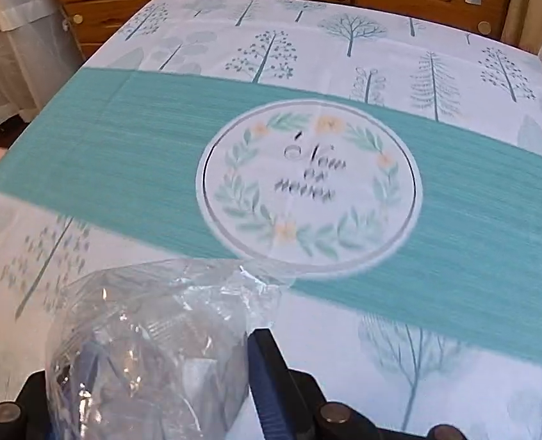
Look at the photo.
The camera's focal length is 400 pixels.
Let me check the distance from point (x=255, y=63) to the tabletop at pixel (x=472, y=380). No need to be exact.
My estimate is 401 mm.

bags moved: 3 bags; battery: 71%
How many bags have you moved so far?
3 bags

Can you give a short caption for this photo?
A clear plastic bag is held by a gripper above a table covered in a tree-patterned cloth.

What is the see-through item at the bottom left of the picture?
A clear plastic bag

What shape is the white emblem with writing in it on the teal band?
Round, like an oval

